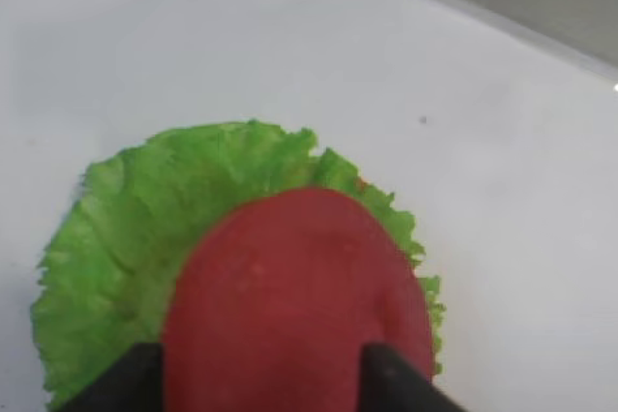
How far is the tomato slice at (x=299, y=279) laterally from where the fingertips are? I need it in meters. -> 0.008 right
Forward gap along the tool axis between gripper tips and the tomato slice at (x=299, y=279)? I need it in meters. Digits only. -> 0.015
